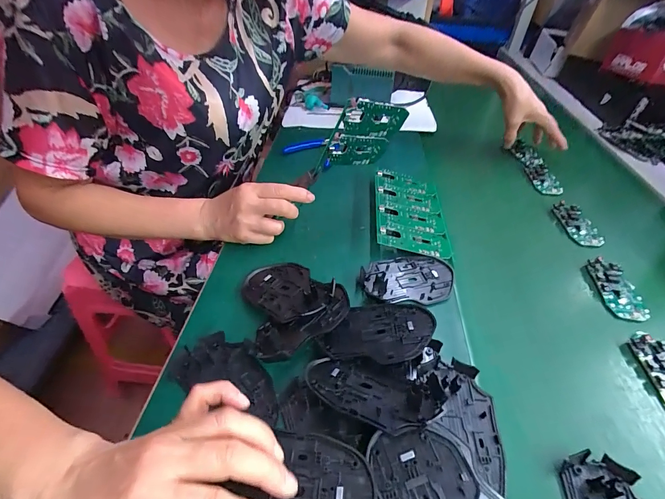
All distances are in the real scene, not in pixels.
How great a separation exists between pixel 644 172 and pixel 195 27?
830 millimetres

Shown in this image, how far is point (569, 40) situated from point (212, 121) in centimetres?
103.3

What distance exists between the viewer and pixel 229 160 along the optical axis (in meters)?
0.531

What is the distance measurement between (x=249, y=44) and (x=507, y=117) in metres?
0.456

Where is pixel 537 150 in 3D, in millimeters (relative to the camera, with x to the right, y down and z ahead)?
(413, -199, 675)

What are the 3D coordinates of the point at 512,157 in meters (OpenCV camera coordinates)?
(0.352, -0.180, 0.655)

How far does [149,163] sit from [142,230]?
0.335 ft

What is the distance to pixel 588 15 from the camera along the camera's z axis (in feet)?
2.777

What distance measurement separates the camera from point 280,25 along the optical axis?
1.640 ft

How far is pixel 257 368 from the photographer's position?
0.322 m

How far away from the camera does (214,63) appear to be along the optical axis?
449 mm

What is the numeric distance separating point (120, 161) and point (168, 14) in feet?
0.676

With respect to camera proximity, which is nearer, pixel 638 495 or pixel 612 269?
pixel 638 495

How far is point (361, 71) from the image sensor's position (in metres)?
0.739

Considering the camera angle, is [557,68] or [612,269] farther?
[557,68]

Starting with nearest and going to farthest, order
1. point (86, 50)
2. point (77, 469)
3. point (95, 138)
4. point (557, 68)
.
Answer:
point (77, 469) → point (86, 50) → point (95, 138) → point (557, 68)

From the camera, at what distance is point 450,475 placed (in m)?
0.238

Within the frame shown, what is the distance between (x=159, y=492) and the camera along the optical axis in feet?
0.593

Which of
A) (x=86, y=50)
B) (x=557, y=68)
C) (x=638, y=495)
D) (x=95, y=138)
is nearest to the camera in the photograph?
(x=638, y=495)

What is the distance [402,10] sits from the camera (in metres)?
0.789

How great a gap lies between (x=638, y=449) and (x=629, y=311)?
166 millimetres

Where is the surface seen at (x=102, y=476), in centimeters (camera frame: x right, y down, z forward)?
(-13.4, 13.3, 19.6)

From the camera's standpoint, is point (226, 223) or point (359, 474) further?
point (226, 223)
